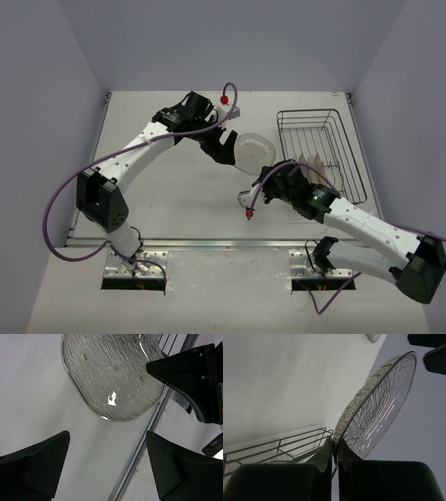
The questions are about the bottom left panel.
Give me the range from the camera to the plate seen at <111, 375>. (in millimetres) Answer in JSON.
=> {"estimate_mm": 190}
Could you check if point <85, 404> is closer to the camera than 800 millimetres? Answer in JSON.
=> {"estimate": true}
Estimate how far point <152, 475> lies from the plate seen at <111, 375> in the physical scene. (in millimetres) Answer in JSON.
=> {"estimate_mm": 392}
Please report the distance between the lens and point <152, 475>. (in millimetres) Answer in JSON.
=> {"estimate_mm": 459}
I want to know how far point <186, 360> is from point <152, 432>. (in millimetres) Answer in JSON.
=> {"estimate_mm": 123}
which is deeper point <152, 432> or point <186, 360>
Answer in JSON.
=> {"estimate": "point <186, 360>"}
